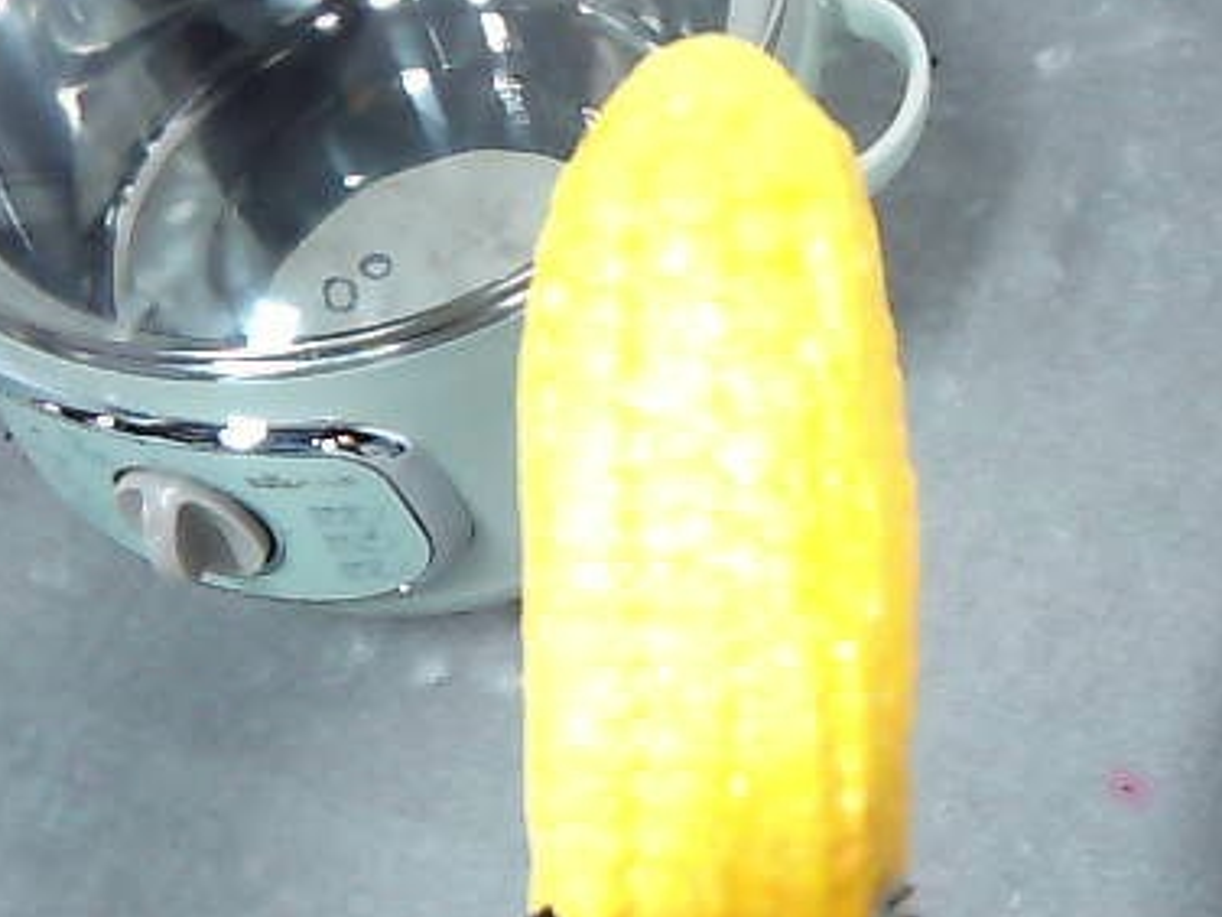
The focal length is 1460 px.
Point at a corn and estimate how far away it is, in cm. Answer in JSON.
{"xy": [716, 479], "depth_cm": 11.5}
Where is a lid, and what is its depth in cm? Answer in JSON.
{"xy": [160, 170], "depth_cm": 43.2}
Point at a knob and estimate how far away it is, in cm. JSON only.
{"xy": [196, 534], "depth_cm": 35.6}
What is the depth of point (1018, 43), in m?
0.51
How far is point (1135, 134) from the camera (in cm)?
48.8
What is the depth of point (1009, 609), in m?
0.42
